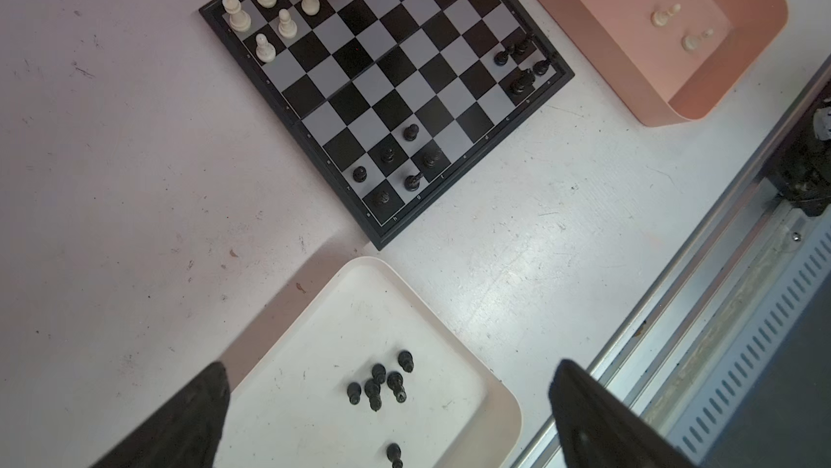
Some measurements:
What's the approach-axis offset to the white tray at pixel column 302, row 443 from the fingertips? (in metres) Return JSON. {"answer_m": 0.096}
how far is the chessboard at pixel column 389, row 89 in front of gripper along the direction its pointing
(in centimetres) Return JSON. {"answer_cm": 24.4}
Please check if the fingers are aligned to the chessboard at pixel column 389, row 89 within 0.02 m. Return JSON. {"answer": false}
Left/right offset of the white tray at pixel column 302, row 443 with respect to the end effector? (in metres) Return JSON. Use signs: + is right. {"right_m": -0.068}
